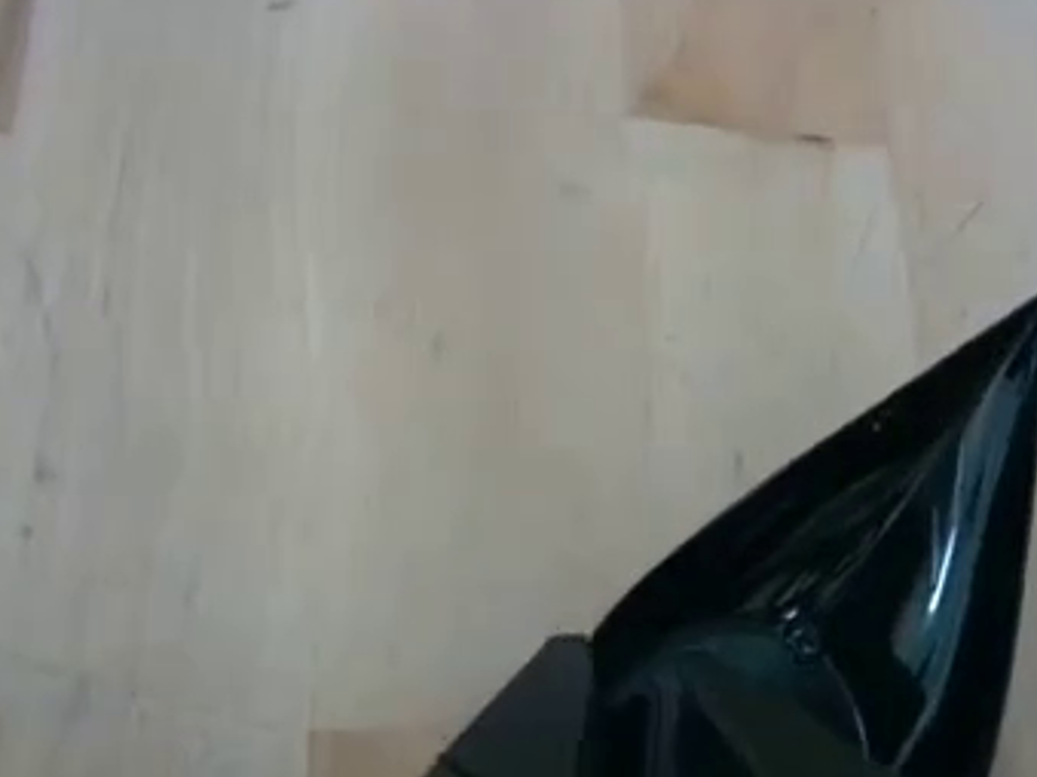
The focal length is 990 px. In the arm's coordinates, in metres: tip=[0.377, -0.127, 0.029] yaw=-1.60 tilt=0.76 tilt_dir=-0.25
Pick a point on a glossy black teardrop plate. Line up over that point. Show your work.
Glossy black teardrop plate: at (882, 570)
Where the gripper would land: (644, 689)
Offset right in the picture ≈ 0.026 m
Offset up in the picture ≈ 0.013 m
Picture right, in the arm's axes = (cos(yaw), sin(yaw)) = (cos(-1.60), sin(-1.60)) = (-0.029, -1.000)
Picture up, in the arm's axes = (-sin(yaw), cos(yaw)) = (1.000, -0.029)
Move = offset right * picture right + offset up * picture up = 0.026 * (-0.029, -1.000) + 0.013 * (1.000, -0.029) = (0.012, -0.026) m
Goal = tip + move = (0.377, -0.127) + (0.012, -0.026) = (0.389, -0.153) m
Length of the move = sqrt(0.012^2 + (-0.026)^2) = 0.029 m
Lined up before moving (within 0.02 m)? 0.029 >= 0.02, so no
